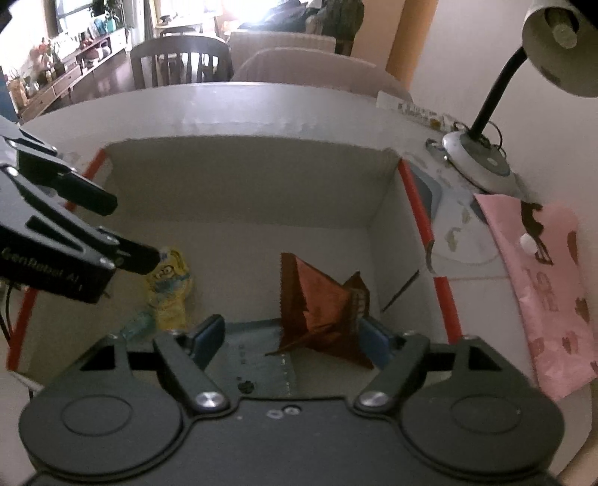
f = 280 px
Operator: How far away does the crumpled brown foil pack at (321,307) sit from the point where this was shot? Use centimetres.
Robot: 19.3 centimetres
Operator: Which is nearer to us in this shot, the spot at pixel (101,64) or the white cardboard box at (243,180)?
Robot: the white cardboard box at (243,180)
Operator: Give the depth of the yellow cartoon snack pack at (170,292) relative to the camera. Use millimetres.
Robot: 223 millimetres
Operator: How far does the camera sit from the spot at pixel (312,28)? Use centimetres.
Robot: 143.2 centimetres
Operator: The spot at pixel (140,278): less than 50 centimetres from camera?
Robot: yes
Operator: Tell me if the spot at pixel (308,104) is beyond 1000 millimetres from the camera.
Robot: no
